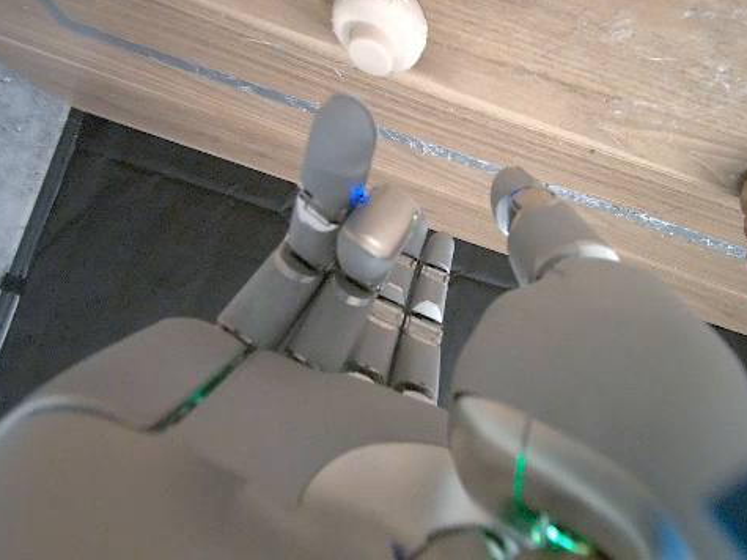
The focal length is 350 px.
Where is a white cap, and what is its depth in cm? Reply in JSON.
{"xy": [379, 24], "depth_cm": 17.1}
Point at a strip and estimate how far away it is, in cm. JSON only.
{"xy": [642, 219], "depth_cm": 31.5}
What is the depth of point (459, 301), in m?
0.558
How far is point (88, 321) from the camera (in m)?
0.524
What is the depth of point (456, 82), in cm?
22.0
